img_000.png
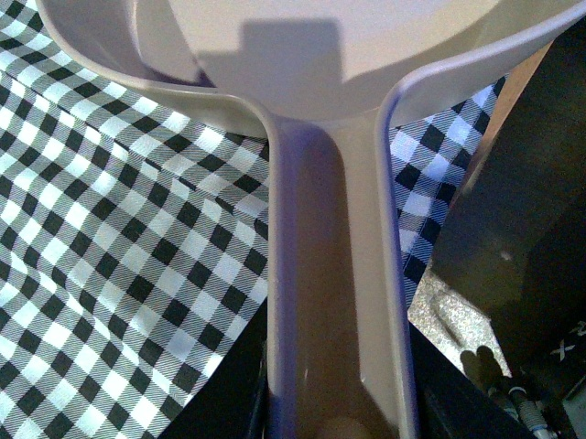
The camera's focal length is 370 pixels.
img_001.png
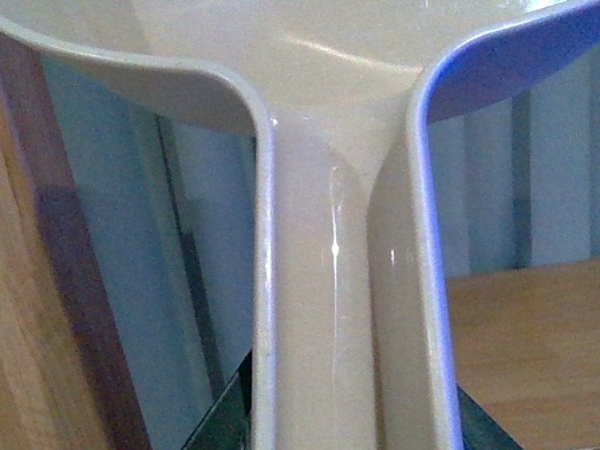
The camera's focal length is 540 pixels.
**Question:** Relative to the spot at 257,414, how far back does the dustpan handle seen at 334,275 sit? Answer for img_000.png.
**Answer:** That's about 2.7 cm.

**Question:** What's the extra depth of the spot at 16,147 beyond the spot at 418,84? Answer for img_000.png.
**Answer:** Approximately 11.8 cm.

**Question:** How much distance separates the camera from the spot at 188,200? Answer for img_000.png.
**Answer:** The spot at 188,200 sits about 17.2 cm away.

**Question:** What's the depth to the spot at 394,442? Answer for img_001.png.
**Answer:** The camera is 8.1 cm from the spot at 394,442.

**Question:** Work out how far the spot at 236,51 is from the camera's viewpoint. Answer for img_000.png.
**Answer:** Depth: 17.3 cm.

